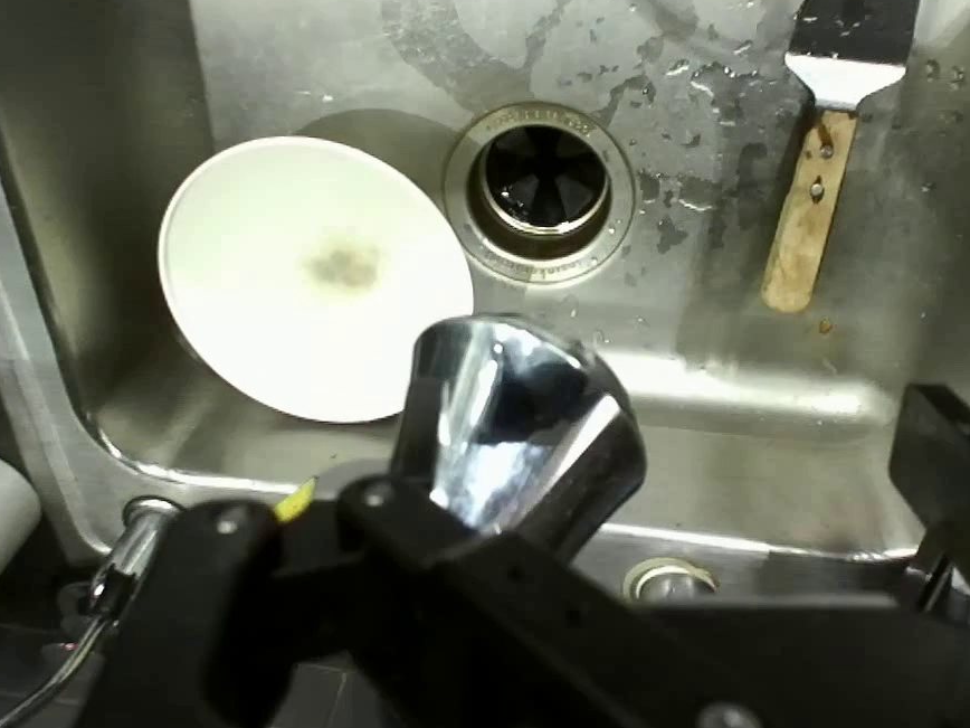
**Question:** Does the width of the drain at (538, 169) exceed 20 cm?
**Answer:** no

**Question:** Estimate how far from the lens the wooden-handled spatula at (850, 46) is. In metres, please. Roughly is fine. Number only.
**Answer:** 0.42

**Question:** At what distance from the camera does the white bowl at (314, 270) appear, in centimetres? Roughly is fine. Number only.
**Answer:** 49

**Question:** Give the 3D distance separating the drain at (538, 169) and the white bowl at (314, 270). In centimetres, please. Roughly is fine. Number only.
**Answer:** 15

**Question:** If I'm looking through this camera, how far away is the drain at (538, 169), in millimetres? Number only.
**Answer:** 499

